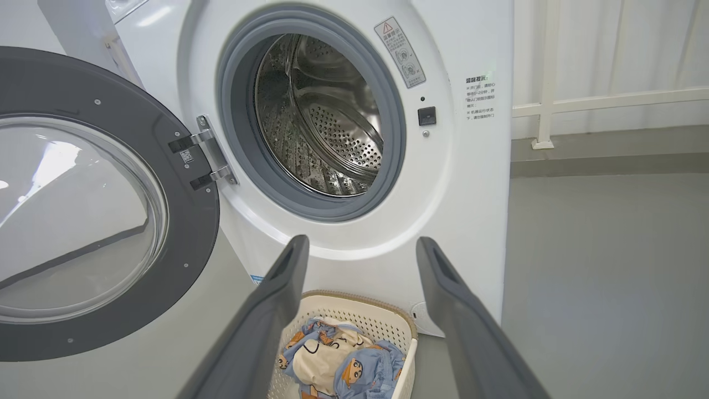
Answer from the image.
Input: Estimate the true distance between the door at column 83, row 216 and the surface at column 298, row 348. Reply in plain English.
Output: Measured point to point, the door at column 83, row 216 and the surface at column 298, row 348 are 0.418 metres apart.
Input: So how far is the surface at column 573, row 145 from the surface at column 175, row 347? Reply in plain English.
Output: Between the surface at column 573, row 145 and the surface at column 175, row 347, the distance is 1.456 metres.
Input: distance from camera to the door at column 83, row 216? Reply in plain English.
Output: The door at column 83, row 216 is at a depth of 0.393 metres.
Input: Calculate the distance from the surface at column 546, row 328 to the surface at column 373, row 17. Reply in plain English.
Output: The 3D distance between the surface at column 546, row 328 and the surface at column 373, row 17 comes to 0.628 metres.
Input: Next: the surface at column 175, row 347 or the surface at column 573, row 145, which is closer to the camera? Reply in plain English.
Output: Between the surface at column 573, row 145 and the surface at column 175, row 347, the nearer to the camera turns out to be the surface at column 175, row 347.
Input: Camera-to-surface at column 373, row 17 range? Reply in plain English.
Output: The camera depth at the surface at column 373, row 17 is 0.297 metres.
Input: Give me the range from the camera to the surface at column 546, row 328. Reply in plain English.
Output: The surface at column 546, row 328 appears at a camera distance of 0.519 metres.
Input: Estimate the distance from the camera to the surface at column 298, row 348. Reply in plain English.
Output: From the lens, the surface at column 298, row 348 is about 0.510 metres away.
